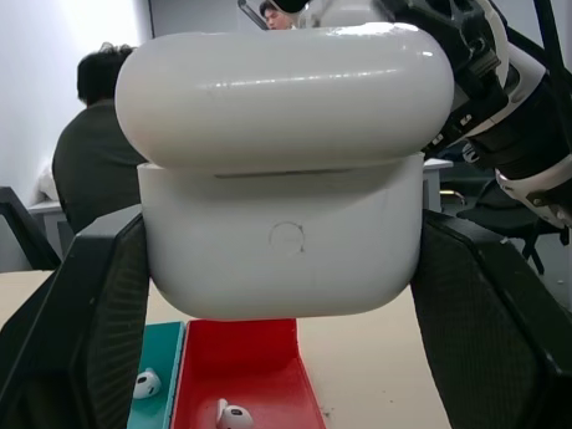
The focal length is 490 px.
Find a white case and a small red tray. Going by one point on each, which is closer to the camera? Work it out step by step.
White case: at (281, 189), depth ≈ 8.5 cm
Small red tray: at (277, 388), depth ≈ 33.0 cm
Depths: 8.5 < 33.0
Closer: white case
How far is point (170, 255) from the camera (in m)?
0.090
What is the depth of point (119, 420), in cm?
7.3
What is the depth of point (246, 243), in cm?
8.7
